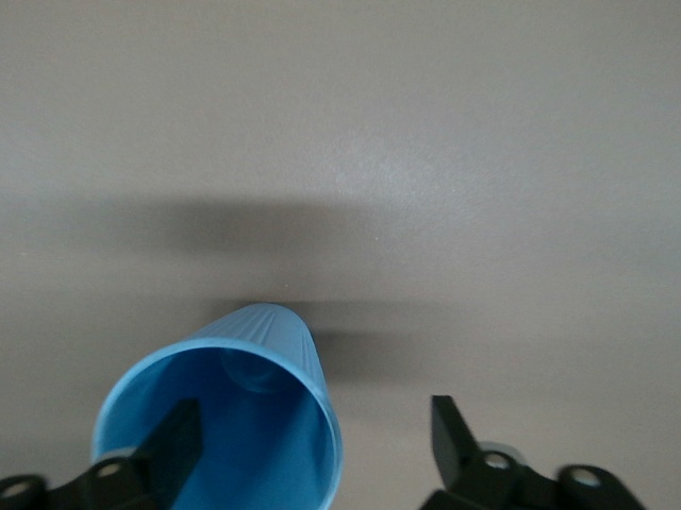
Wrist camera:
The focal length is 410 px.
The distance from the camera to the surface at (611, 360) is 24 centimetres.
Going straight from the surface at (306, 101) to the surface at (611, 360) covers 23 centimetres.
The surface at (306, 101) sits 21 centimetres from the camera.
The distance of the surface at (185, 53) from the surface at (595, 159) is about 23 centimetres.
In camera coordinates, the surface at (5, 198) has a depth of 22 centimetres.
In the real scene, the surface at (5, 198) and the surface at (149, 252) are separated by 8 centimetres, point to point.
From the lens, the surface at (149, 252) is about 22 centimetres away.
